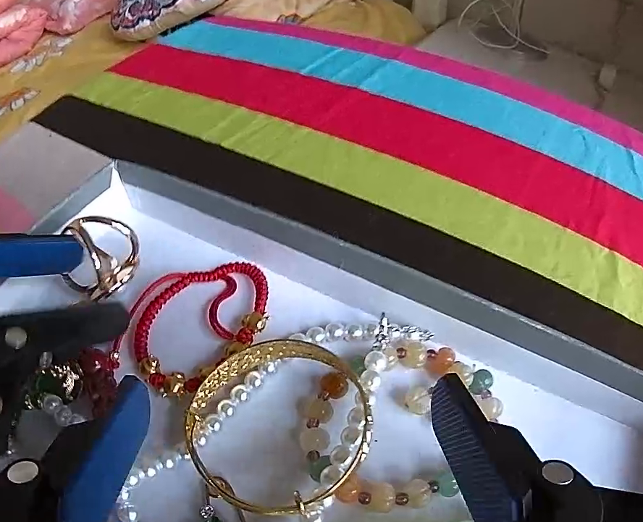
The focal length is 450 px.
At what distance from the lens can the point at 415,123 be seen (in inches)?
11.12

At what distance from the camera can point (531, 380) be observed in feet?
0.493

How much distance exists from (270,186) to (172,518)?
17.0 cm

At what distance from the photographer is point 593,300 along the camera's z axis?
0.187 metres

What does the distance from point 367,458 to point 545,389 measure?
7.2cm

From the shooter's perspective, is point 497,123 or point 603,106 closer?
point 497,123

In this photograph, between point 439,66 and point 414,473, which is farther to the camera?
point 439,66

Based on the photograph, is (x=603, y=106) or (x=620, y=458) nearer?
(x=620, y=458)

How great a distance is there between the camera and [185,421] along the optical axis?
0.458 ft

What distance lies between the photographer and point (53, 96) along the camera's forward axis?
66.6 centimetres

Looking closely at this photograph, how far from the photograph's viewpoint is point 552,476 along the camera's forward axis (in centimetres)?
7.1

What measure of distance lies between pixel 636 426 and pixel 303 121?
0.828 feet

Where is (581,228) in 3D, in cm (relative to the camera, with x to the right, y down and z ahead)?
(14.6, -1.9, 21.9)

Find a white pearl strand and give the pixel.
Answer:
(179, 515)

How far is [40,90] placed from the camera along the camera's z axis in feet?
2.287

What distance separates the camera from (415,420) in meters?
0.147

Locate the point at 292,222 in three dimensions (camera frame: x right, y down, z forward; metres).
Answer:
(-0.011, -0.015, 0.176)

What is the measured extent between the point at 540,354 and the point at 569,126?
0.228 meters

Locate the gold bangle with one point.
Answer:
[279, 428]
